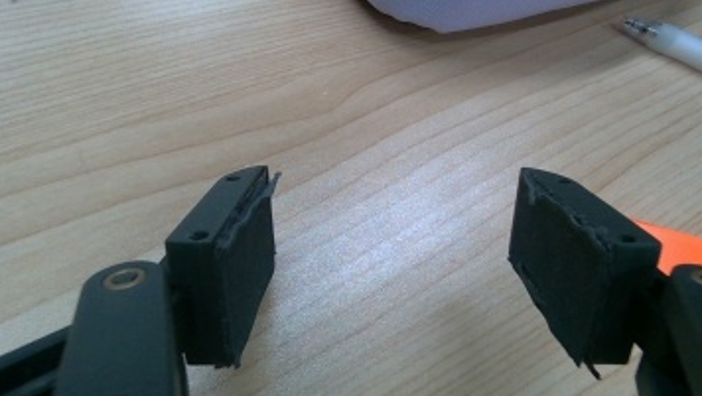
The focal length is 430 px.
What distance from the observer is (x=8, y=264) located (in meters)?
0.105

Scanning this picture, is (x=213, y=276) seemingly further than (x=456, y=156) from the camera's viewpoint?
No

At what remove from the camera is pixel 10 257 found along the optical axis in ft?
0.349

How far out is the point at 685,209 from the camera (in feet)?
0.474

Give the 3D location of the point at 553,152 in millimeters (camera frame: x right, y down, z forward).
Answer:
(72, -16, 150)

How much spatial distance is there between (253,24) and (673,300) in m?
0.153

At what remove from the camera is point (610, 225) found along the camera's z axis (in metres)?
0.072

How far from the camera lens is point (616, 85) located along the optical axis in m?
0.174

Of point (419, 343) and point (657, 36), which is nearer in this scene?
point (419, 343)

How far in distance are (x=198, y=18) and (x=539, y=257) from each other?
142mm

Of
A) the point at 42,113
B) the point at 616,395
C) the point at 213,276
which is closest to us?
the point at 213,276

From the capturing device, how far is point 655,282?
0.225 feet

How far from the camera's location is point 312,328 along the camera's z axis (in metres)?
0.107

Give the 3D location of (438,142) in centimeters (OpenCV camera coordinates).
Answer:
(3.0, -1.9, 14.4)

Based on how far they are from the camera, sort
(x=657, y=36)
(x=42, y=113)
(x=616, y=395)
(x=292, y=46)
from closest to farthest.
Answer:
(x=616, y=395), (x=42, y=113), (x=292, y=46), (x=657, y=36)

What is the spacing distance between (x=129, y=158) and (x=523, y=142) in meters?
0.128

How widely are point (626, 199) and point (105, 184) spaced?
16.4cm

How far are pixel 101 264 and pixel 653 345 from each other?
11.8 centimetres

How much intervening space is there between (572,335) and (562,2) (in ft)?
0.454

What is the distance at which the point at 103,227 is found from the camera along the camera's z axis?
11.3 centimetres

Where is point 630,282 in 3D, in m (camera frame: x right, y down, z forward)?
(0.046, 0.014, 0.067)

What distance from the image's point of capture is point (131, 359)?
0.167 feet

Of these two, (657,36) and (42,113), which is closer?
(42,113)
